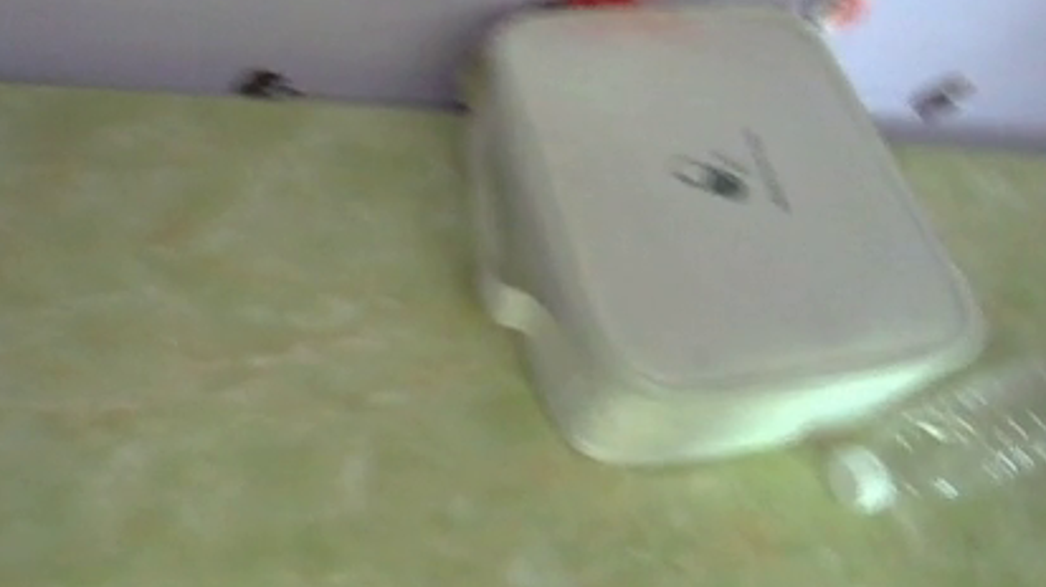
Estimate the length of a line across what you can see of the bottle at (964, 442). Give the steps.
Actual size: about 6.5 cm
Endpoints: (942, 389), (985, 492)
Size in the image = sqrt((985 - 942)^2 + (492 - 389)^2) = 112 px
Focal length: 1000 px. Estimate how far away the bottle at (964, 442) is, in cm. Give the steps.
Depth = focal length * actual size / size in the image = 1000 * 6.5 / 112 = 58.0 cm
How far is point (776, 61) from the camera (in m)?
0.59
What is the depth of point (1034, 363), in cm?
63.6
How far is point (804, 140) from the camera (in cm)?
56.6
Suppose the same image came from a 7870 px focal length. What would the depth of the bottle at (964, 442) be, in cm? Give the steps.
Depth = focal length * actual size / size in the image = 7870 * 6.5 / 112 = 456.7 cm
